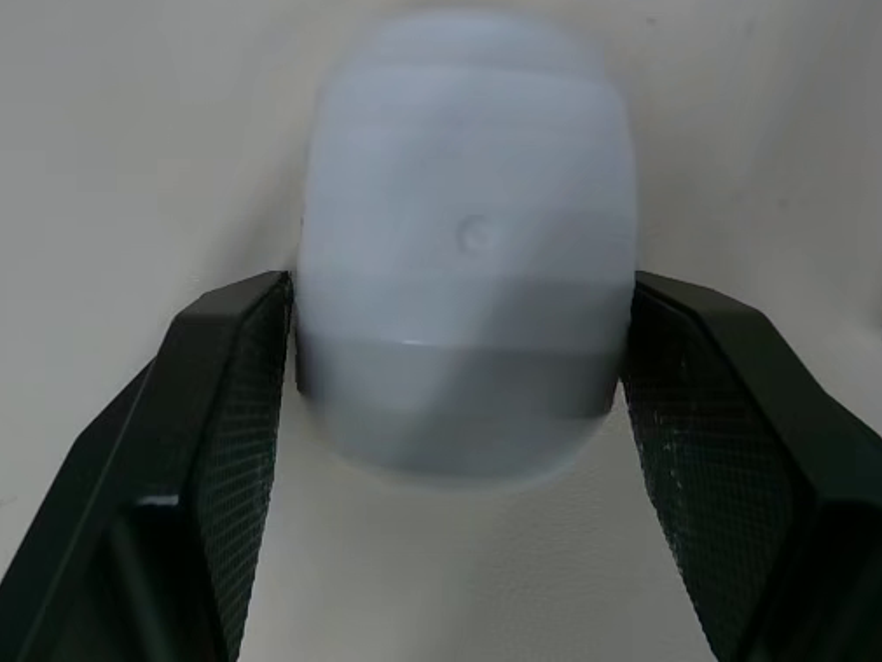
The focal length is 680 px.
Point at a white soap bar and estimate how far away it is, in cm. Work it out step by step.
Location: (468, 250)
Edge pixels: (305, 227), (635, 261)
Apparent size = √((635 − 305)² + (261 − 227)²) = 332 px
Real size ≈ 4.2 cm
Depth = focal length × real size / apparent size = 680 × 4.2 / 332 = 8.6 cm
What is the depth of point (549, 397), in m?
0.083
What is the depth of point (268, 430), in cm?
8.4
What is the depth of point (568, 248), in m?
0.082
